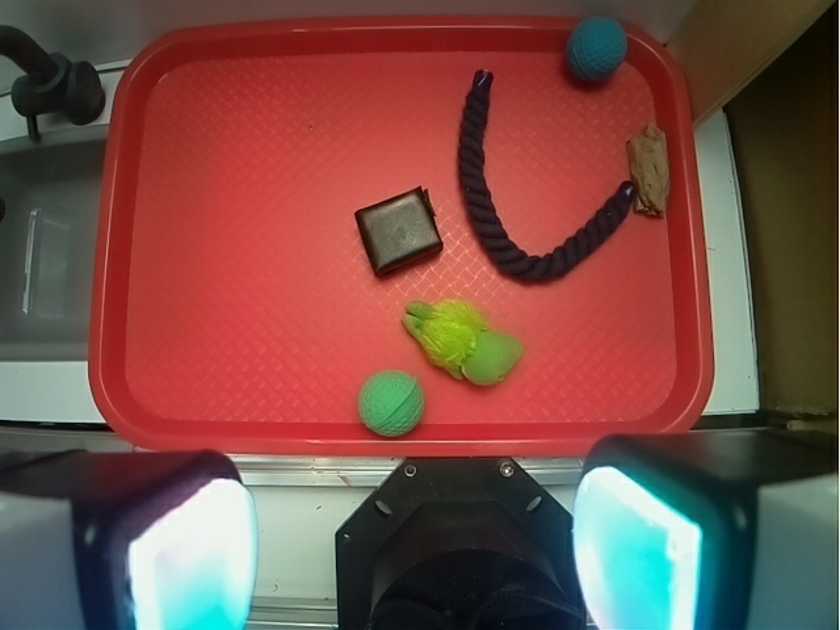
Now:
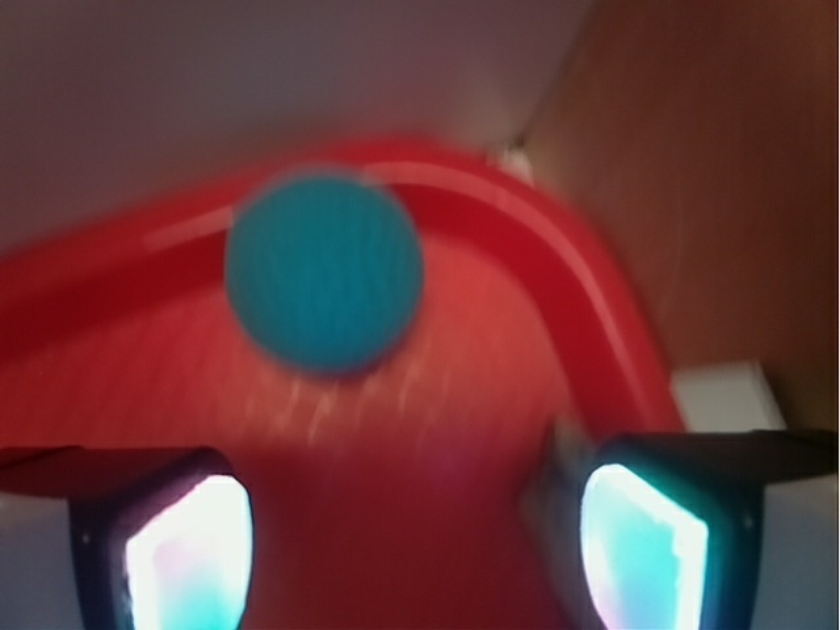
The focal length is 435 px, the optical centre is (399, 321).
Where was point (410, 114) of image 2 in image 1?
[634, 19]
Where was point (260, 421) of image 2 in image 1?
[552, 98]
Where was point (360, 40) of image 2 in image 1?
out of view
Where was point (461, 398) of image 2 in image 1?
[620, 115]
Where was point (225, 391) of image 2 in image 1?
[543, 85]
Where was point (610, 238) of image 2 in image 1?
[689, 80]
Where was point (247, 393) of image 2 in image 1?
[550, 88]
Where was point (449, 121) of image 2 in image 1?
[646, 27]
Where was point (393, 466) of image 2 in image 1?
[591, 126]
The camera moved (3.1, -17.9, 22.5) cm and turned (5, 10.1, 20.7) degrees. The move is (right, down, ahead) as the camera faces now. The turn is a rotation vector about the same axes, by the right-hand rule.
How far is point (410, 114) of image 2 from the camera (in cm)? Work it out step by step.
Same point in image 1: (634, 19)
Lens distortion: too large to triangulate
Depth by eye: about 11.0 cm
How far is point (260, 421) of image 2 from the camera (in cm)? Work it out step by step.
Same point in image 1: (552, 98)
Lens distortion: small
Without the rotation = (552, 98) rotated by (-5, -10.1, -20.7) degrees = (393, 126)
Disparity in y = 126 - 421 = -295 px
Pixels from centre = 126 - 321 = -195 px
Depth = (focal length * move down - pixels from centre * move ahead) / disparity = (435 * (-17.9) - (-195) * 22.5) / (-295) = (-7786.5 - (-4387.5)) / (-295) = -3399 / (-295) = 11.5 cm
